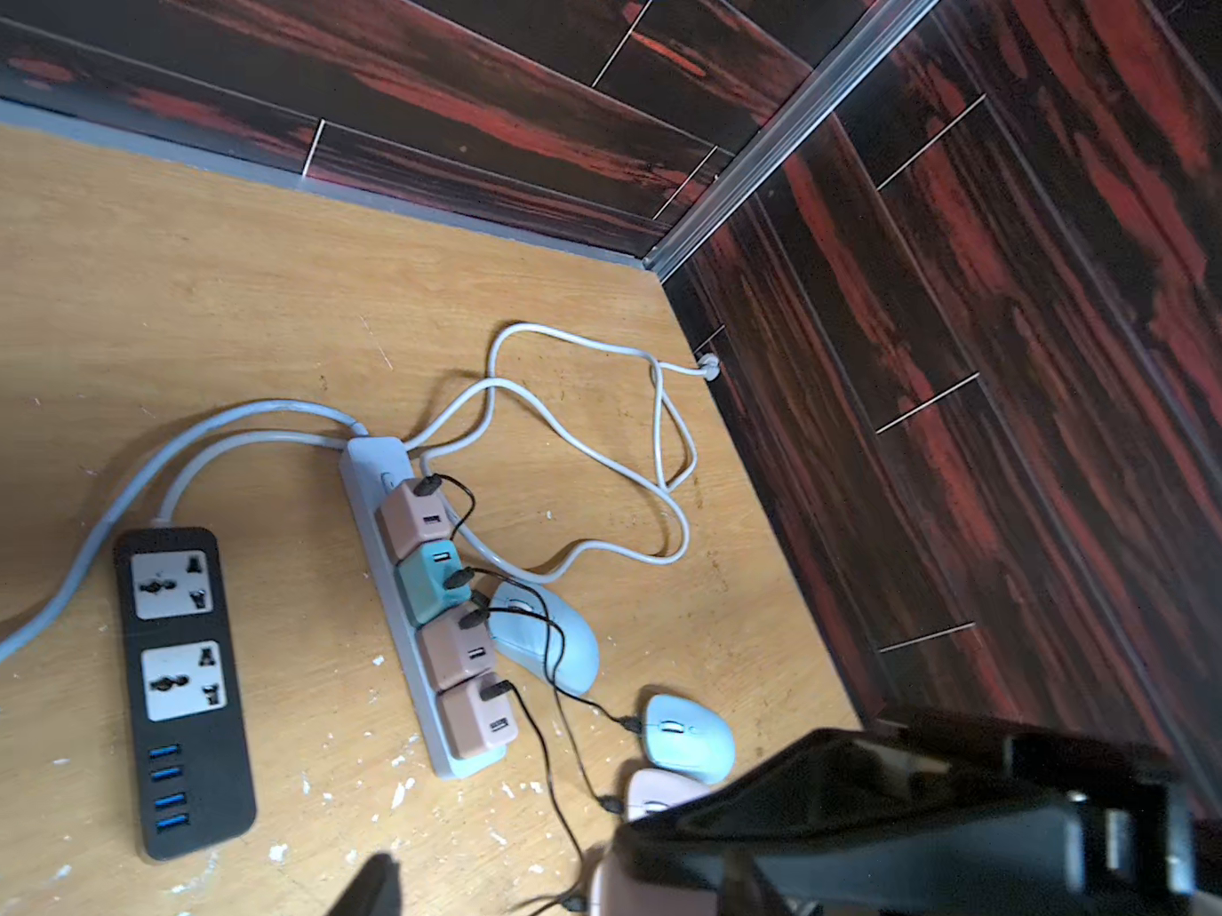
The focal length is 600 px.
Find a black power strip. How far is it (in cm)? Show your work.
Location: (179, 649)
Endpoints: (165, 528), (202, 847)
Apparent span = √((202 - 165)² + (847 - 528)²) = 321 px
Physical span ≈ 15.6 cm
Depth = focal length · physical span / apparent span = 600 · 15.6 / 321 = 29.2 cm
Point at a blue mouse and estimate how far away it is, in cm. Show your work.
Location: (688, 738)
Endpoints: (677, 771), (701, 705)
Apparent span = √((701 - 677)² + (771 - 705)²) = 70 px
Physical span ≈ 5.6 cm
Depth = focal length · physical span / apparent span = 600 · 5.6 / 70 = 48.0 cm
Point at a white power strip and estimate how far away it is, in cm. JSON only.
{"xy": [374, 460], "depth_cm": 42.8}
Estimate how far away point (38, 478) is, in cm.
32.9
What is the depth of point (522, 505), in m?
0.534
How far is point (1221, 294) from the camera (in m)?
0.503
